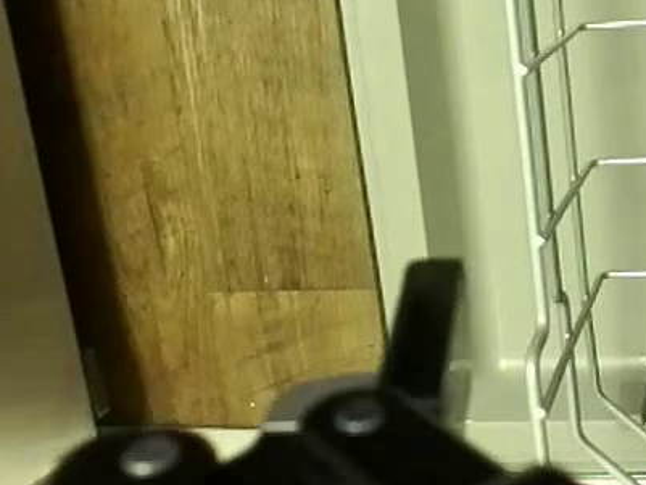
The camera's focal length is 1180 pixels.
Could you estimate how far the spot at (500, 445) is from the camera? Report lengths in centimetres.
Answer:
65.7 centimetres
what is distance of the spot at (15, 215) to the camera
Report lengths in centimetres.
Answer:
83.9 centimetres
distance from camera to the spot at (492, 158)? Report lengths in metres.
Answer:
0.632 metres
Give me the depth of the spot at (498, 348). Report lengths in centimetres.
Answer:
66.5 centimetres
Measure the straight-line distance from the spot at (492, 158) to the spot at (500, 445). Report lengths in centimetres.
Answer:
16.0 centimetres
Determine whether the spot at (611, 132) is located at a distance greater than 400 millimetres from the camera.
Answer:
yes
